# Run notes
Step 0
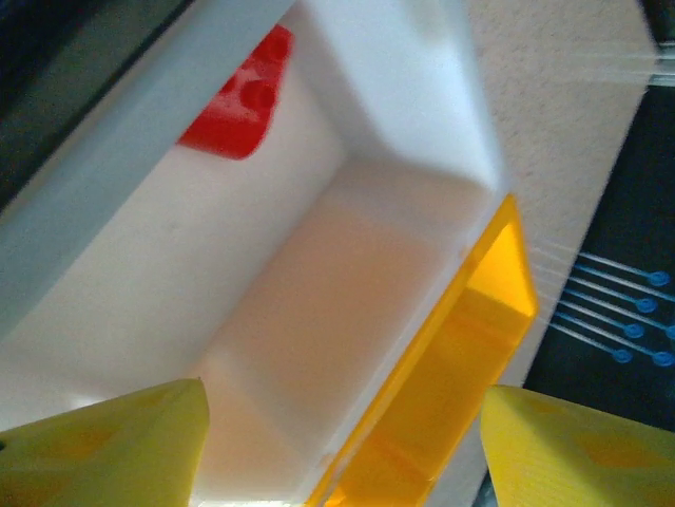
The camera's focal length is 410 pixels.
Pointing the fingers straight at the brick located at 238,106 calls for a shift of 0.034 m left and 0.055 m up.
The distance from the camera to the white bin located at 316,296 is 0.165 m.
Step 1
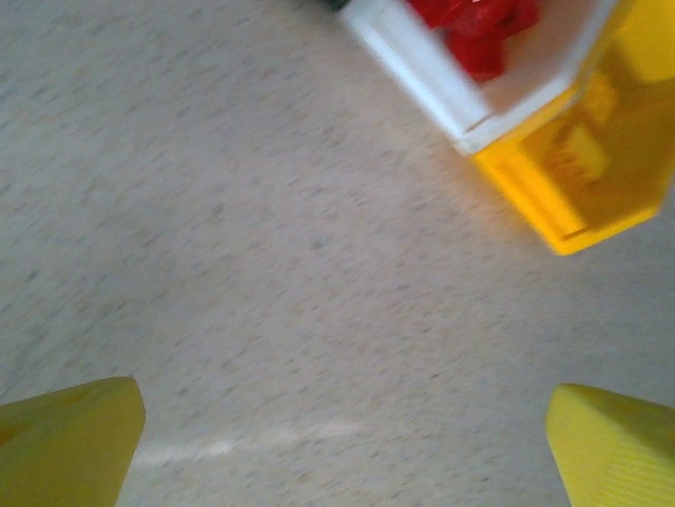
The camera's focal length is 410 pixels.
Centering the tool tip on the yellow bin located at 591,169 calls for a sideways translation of 0.193 m right.
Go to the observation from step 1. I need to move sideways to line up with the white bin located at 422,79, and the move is 0.045 m right.
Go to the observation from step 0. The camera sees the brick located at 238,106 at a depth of 0.130 m.
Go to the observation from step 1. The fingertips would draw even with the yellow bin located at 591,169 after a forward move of 0.251 m.
